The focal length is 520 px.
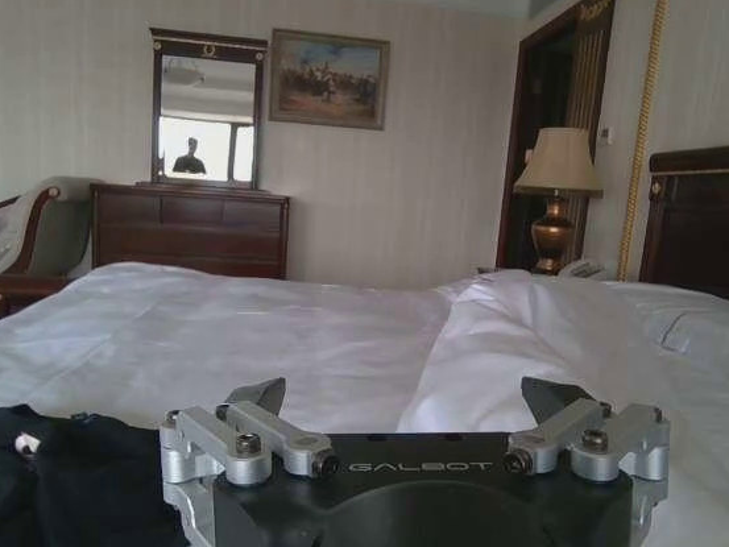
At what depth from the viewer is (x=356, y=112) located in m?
3.656

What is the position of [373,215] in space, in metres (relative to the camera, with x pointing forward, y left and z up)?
(3.796, -0.069, 0.424)

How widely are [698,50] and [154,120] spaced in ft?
10.088

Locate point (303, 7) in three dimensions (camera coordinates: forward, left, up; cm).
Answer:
(351.0, 41.1, 181.1)

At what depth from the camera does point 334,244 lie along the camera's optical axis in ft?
12.449

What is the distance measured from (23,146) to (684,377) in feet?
12.819

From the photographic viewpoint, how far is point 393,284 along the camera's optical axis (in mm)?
3888

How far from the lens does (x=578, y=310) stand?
0.689 metres

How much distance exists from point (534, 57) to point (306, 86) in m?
1.599

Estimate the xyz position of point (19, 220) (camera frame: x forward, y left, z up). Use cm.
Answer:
(295.4, 194.9, 29.8)

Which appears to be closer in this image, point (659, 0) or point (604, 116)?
point (659, 0)

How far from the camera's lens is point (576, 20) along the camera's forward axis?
2.921 m

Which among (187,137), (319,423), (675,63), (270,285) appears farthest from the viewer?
(187,137)

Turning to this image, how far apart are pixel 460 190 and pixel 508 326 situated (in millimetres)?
3436

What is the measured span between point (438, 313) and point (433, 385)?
1.014 metres

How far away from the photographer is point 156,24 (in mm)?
3422

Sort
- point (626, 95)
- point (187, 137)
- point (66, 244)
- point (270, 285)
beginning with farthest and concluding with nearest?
point (187, 137) → point (66, 244) → point (626, 95) → point (270, 285)

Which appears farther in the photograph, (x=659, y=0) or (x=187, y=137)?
(x=187, y=137)

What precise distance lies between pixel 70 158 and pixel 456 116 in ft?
8.779

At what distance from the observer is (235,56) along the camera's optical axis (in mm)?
3453

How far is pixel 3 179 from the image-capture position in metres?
3.465

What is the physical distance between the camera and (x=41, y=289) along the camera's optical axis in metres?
1.663

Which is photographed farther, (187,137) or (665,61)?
(187,137)
